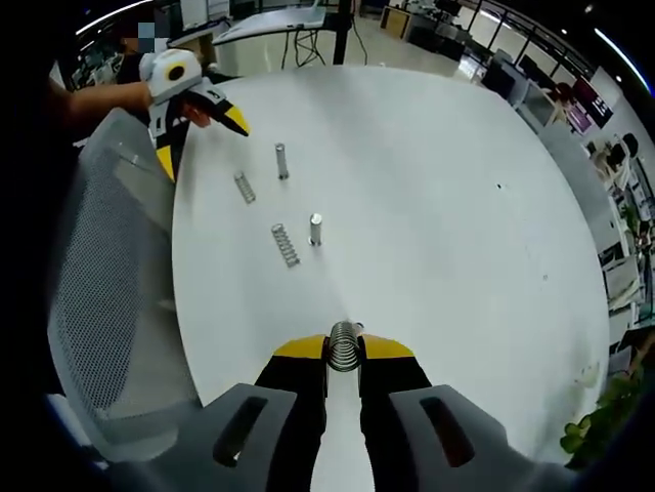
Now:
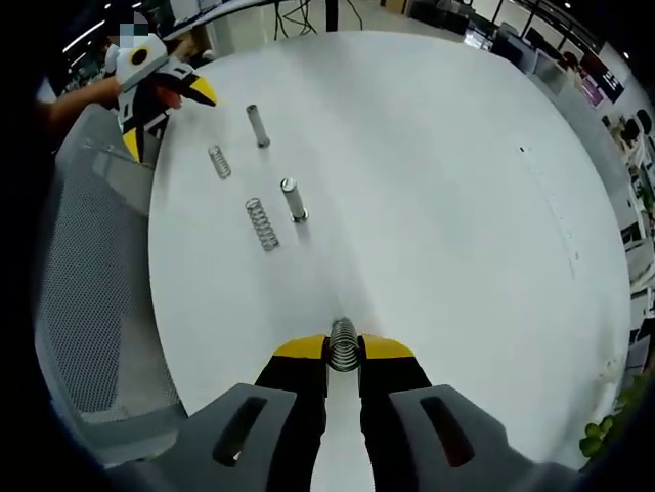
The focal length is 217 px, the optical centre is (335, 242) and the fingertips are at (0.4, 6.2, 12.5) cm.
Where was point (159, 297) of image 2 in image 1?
[182, 304]
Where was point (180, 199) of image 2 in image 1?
[206, 216]
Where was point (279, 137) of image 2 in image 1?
[297, 171]
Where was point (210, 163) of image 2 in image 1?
[235, 187]
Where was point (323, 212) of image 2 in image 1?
[334, 239]
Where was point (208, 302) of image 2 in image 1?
[233, 309]
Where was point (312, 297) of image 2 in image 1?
[324, 306]
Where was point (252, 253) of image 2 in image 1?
[273, 270]
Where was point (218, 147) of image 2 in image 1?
[242, 172]
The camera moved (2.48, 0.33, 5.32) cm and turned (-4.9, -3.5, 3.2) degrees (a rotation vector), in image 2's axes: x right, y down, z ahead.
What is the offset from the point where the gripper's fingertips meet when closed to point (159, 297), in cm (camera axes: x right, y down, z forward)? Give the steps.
Same point in image 1: (182, 304)
Lens distortion: too large to triangulate
Depth: about 17.4 cm
Right of the camera: about -19.5 cm
Down from the camera: about 6.2 cm
From the fingertips = (right, down, depth) - fingertips = (-19.5, 6.2, 17.4) - (0.4, 6.2, 12.5) = (-19.9, 0.0, 4.9) cm
Would the fingertips close on that exact spot? no
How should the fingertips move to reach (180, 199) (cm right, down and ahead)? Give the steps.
Same point in image 1: (206, 216)
Lens distortion: too large to triangulate
Depth: about 20.9 cm
Right of the camera: about -18.7 cm
Down from the camera: about -5.1 cm
From the fingertips = (right, down, depth) - fingertips = (-18.7, -5.1, 20.9) - (0.4, 6.2, 12.5) = (-19.1, -11.3, 8.4) cm
Would the fingertips close on that exact spot? no
